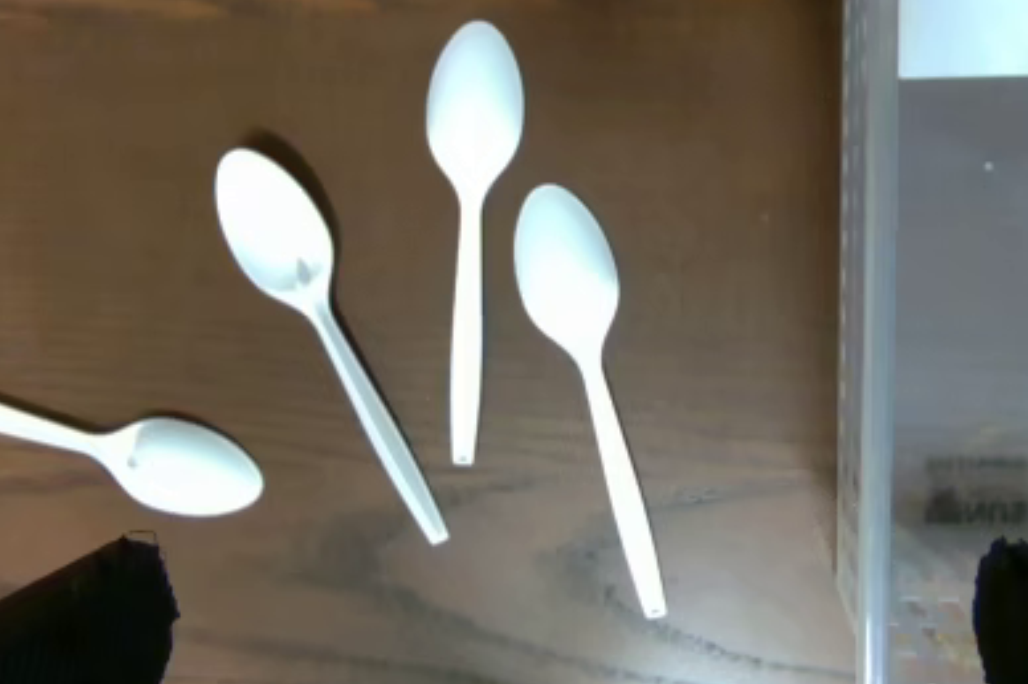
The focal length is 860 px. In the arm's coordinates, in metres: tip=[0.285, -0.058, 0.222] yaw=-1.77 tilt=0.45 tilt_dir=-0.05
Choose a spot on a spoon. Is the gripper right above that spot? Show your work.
Spoon: at (565, 266)
Where the gripper would land: (603, 369)
Error right in the picture ≈ -0.015 m
Error up in the picture ≈ 0.039 m
Picture right, in the arm's axes = (cos(yaw), sin(yaw)) = (cos(-1.77), sin(-1.77)) = (-0.198, -0.980)
Picture up, in the arm's axes = (-sin(yaw), cos(yaw)) = (0.980, -0.198)
Move = error right × picture right + error up × picture up = -0.015 × (-0.198, -0.980) + 0.039 × (0.980, -0.198) = (0.041, 0.007) m
New position = tip + move = (0.285, -0.058) + (0.041, 0.007) = (0.326, -0.051) m
Distance to move = √(0.041² + 0.007²) = 0.042 m
Lined up (within 0.02 m)? 0.042 ≥ 0.02, so no
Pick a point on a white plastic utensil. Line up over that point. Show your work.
White plastic utensil: at (271, 216)
Where the gripper would land: (603, 369)
Error right in the picture ≈ -0.126 m
Error up in the picture ≈ 0.056 m
Picture right, in the arm's axes = (cos(yaw), sin(yaw)) = (cos(-1.77), sin(-1.77)) = (-0.198, -0.980)
Picture up, in the arm's axes = (-sin(yaw), cos(yaw)) = (0.980, -0.198)
Move = error right × picture right + error up × picture up = -0.126 × (-0.198, -0.980) + 0.056 × (0.980, -0.198) = (0.080, 0.112) m
New position = tip + move = (0.285, -0.058) + (0.080, 0.112) = (0.365, 0.054) m
Distance to move = √(0.080² + 0.112²) = 0.138 m
Already lined up (within 0.02 m)? 0.138 ≥ 0.02, so no
